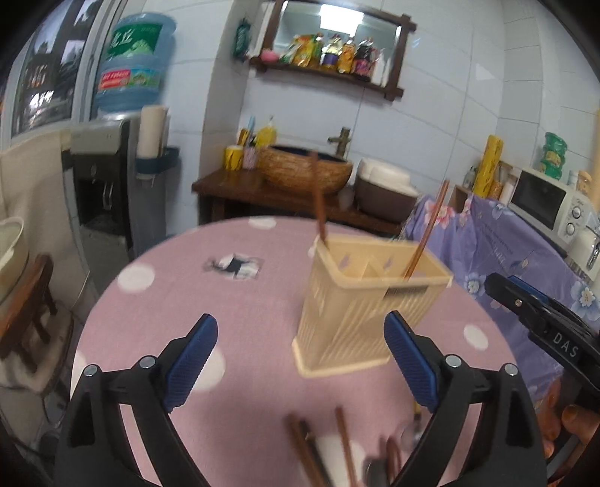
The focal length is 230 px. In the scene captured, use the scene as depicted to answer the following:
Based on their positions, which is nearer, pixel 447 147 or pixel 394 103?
pixel 394 103

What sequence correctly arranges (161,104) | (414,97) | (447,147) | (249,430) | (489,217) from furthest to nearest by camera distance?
1. (447,147)
2. (414,97)
3. (489,217)
4. (161,104)
5. (249,430)

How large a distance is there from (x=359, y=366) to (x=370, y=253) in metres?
0.150

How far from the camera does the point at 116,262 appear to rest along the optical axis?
672 millimetres

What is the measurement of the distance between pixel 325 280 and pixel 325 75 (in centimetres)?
109.8

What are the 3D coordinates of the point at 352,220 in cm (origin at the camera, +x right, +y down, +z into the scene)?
(18.1, -11.0, 78.4)

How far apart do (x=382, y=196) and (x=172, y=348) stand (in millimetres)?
751

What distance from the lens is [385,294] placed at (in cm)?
18.4

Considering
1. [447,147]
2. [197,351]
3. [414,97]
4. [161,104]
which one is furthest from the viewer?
[447,147]

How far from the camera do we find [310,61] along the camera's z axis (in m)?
0.802

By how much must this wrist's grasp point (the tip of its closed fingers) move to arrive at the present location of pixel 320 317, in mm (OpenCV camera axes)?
(18, 25, 71)

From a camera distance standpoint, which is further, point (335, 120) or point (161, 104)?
point (335, 120)

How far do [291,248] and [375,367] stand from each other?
30.1 cm

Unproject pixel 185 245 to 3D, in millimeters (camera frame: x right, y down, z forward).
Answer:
(-230, -11, 420)

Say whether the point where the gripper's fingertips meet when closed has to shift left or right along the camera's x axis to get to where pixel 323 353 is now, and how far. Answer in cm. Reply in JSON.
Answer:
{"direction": "right", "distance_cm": 2.5}

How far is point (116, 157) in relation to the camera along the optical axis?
1.597ft

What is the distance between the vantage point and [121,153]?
0.491 metres

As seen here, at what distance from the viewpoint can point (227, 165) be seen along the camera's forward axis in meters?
0.984

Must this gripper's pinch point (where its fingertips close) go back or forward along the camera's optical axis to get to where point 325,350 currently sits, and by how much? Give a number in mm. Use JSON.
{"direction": "forward", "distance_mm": 89}

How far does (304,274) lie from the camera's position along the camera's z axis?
1.394 ft

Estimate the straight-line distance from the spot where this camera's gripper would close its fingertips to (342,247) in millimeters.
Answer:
115

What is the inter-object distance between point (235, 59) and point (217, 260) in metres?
0.900

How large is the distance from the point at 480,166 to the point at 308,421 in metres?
1.339

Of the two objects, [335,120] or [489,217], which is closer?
[489,217]

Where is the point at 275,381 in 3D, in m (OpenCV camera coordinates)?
(-0.029, 0.150, 0.234)

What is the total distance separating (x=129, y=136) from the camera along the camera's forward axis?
0.492 metres

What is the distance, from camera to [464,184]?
1.079 m
